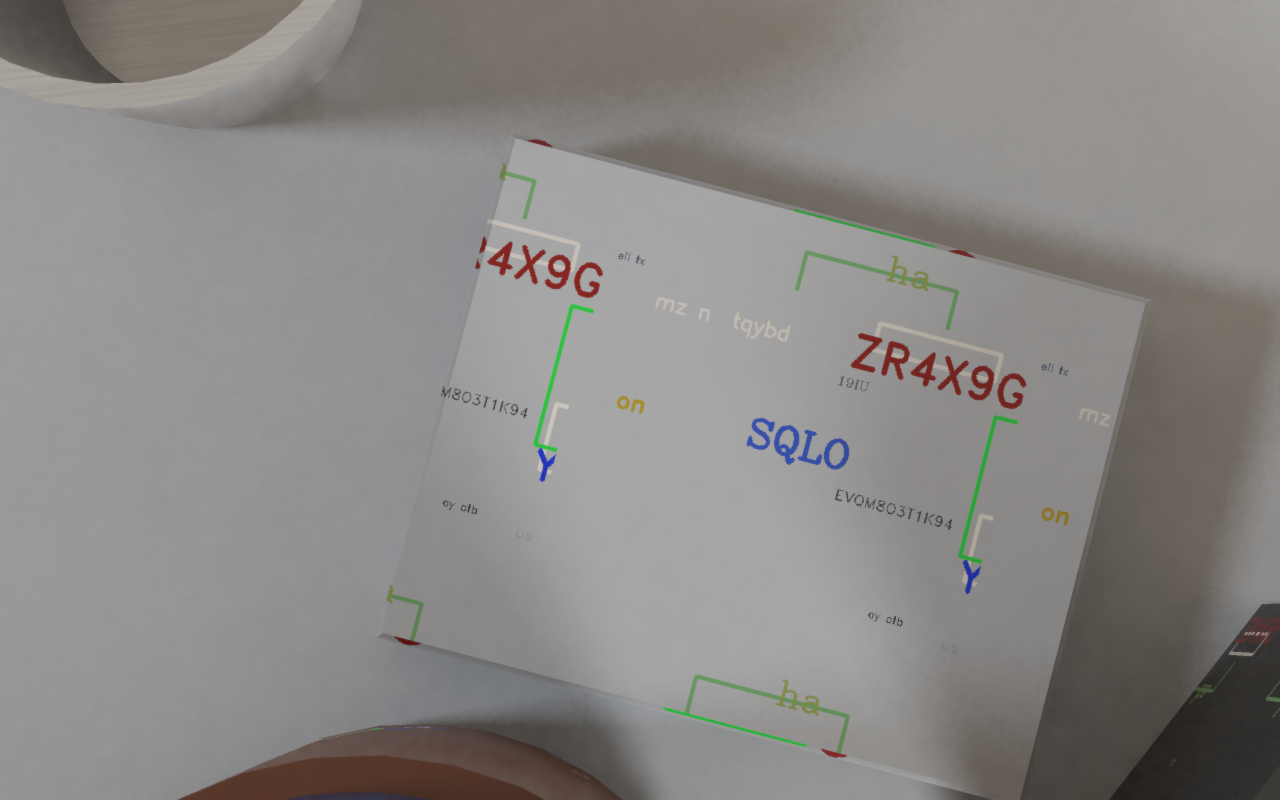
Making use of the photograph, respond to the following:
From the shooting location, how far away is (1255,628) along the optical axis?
44.5 centimetres

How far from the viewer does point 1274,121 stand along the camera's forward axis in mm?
460

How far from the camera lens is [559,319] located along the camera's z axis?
429mm

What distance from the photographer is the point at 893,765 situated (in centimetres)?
42.5

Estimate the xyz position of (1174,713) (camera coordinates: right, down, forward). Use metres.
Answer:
(0.076, 0.045, 0.454)

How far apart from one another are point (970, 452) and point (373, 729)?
89 mm

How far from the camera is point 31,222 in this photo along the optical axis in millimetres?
457

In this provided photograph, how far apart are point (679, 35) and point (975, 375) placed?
0.231 feet

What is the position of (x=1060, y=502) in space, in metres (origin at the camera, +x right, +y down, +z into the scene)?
(0.056, 0.014, 0.428)

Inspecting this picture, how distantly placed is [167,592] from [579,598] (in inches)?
2.58

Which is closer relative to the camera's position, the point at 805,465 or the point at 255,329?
the point at 805,465

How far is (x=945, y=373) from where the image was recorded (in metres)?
0.429

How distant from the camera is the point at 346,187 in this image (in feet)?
1.503

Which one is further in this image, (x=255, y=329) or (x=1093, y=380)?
(x=255, y=329)

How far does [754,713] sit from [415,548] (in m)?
0.050

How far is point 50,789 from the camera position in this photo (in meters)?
0.452

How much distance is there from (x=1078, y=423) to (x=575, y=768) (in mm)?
84

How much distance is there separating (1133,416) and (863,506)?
52mm

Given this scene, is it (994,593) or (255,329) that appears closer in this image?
(994,593)

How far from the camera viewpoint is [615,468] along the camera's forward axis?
16.83 inches

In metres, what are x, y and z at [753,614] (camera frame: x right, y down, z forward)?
(0.015, 0.029, 0.426)
